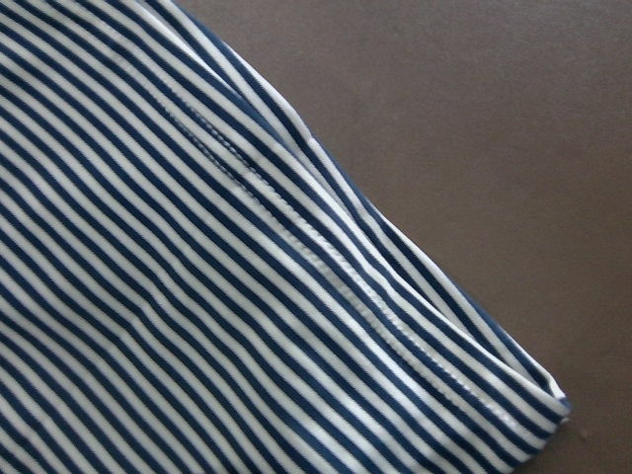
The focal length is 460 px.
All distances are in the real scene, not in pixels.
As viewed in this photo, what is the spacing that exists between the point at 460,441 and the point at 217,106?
139mm

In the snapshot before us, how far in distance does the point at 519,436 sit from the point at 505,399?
1.3 centimetres

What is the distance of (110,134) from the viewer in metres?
0.16

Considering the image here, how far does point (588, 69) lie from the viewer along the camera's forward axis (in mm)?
169

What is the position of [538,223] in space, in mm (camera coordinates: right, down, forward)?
(78, -4, 162)

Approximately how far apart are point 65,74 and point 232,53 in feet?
0.20

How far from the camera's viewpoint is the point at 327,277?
0.500 feet

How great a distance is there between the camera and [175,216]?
156 millimetres

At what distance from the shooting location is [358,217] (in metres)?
0.16

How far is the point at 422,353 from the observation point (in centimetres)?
15.3

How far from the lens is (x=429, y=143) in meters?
0.17

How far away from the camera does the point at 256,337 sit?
151mm

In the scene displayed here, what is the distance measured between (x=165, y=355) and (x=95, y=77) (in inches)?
4.03

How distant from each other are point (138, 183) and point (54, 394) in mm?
76

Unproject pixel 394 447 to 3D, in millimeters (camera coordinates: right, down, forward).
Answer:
(25, 68, 146)

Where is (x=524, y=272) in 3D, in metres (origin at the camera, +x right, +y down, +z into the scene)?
(0.073, 0.013, 0.160)

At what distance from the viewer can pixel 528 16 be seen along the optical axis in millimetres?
173

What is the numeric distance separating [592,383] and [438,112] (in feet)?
0.35
